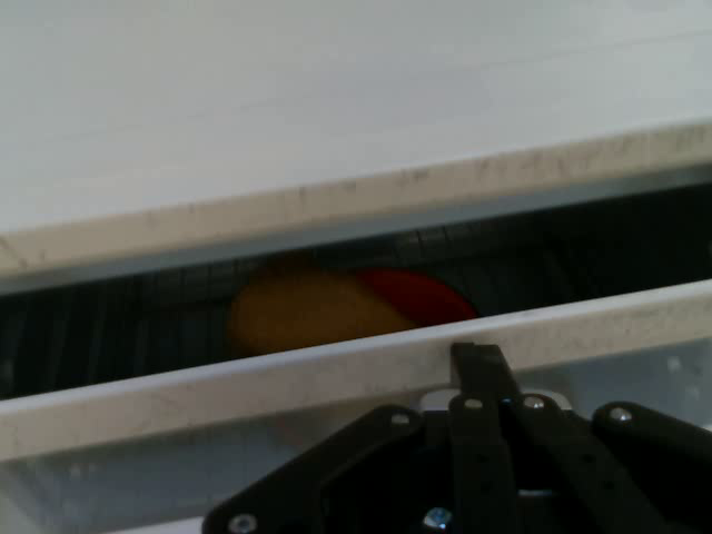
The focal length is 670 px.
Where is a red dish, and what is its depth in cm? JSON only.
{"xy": [423, 295], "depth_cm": 45.7}
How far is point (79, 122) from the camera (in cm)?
26.3
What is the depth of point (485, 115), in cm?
24.3
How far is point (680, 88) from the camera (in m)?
0.246
